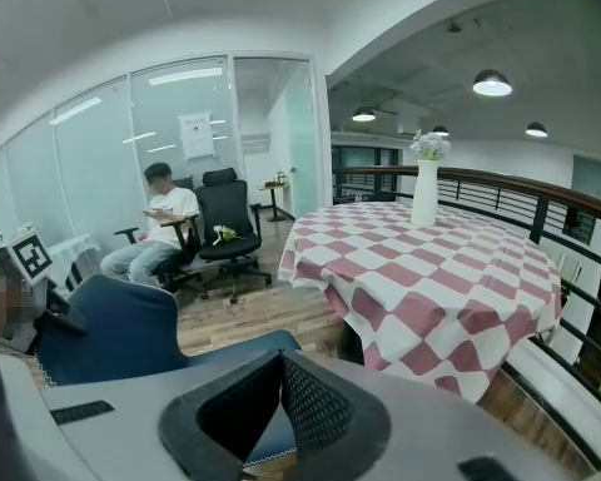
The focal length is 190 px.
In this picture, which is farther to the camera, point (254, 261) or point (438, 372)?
point (254, 261)

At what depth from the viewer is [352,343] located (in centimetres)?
91.8

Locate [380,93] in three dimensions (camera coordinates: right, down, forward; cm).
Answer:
(219.1, -399.0, 434.4)

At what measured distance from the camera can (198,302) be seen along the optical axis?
1.465 metres

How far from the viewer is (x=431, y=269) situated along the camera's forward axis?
37.3 cm

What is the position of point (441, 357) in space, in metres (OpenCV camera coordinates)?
(0.279, 0.220, 0.286)

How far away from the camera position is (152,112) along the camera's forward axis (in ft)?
4.727

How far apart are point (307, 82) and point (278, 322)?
2683 mm

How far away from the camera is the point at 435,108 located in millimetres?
4382

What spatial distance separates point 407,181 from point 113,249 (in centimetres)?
788.3

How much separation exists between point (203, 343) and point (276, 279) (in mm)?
892

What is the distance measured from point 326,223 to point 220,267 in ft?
5.279

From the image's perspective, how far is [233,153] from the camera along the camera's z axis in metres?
1.885

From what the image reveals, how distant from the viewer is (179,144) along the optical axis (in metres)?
1.648

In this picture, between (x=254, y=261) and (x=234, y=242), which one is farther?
(x=254, y=261)

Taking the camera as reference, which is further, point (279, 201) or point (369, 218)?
point (279, 201)

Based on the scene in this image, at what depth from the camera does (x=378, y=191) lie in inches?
70.44

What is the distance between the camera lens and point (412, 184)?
20.501 ft

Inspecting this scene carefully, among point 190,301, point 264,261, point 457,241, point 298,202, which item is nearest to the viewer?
point 457,241

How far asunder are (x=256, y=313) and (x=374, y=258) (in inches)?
44.94

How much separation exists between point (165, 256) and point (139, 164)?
1.185 metres

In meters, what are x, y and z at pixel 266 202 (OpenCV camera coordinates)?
(-0.894, -1.011, 4.895)

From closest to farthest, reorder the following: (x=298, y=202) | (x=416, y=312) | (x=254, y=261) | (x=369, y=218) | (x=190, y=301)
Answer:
(x=416, y=312) → (x=369, y=218) → (x=190, y=301) → (x=254, y=261) → (x=298, y=202)
